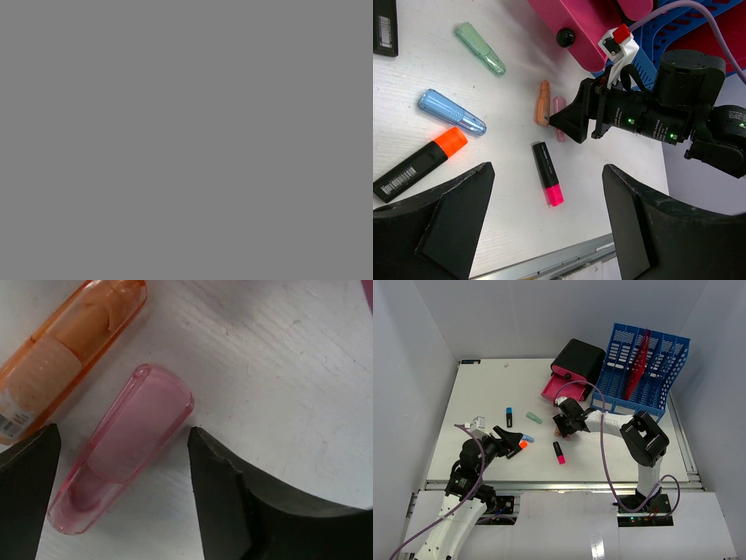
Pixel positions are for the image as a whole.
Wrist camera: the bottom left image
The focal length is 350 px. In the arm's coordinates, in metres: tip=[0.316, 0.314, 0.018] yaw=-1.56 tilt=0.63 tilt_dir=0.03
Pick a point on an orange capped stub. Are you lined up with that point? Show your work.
Orange capped stub: pixel (62, 352)
Going straight down, the gripper lands at: (123, 435)
Gap right in the image ≈ -0.021 m
Gap up in the image ≈ 0.037 m
Image right, in the arm's axes = (cos(yaw), sin(yaw)) = (cos(-1.56), sin(-1.56)) = (0.011, -1.000)
Image up, in the arm's axes = (-sin(yaw), cos(yaw)) = (1.000, 0.011)
Move = gap right × image right + gap up × image up = -0.021 × (0.011, -1.000) + 0.037 × (1.000, 0.011) = (0.037, 0.021) m
Goal = tip + move = (0.316, 0.314) + (0.037, 0.021) = (0.353, 0.335) m
Length of the move = √(0.037² + 0.021²) = 0.043 m
Lined up (within 0.02 m)? 0.043 ≥ 0.02, so no
